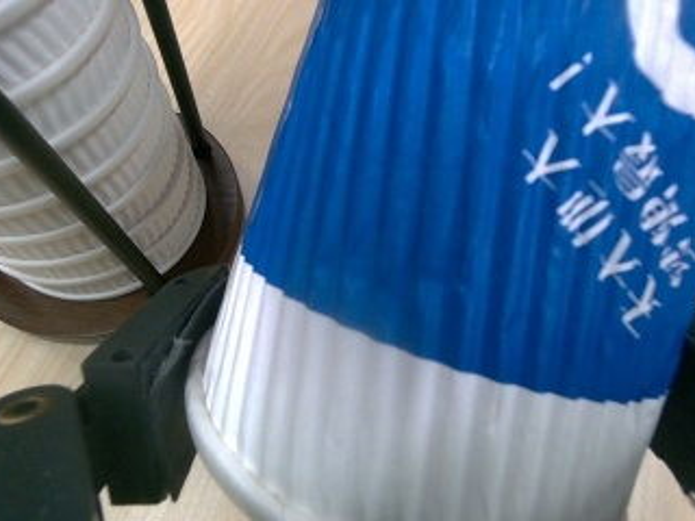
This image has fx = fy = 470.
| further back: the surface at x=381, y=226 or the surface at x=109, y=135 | the surface at x=109, y=135 |
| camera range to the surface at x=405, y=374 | 2 in |
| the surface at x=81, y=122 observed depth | 4 in |
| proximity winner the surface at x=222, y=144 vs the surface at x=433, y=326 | the surface at x=433, y=326 |
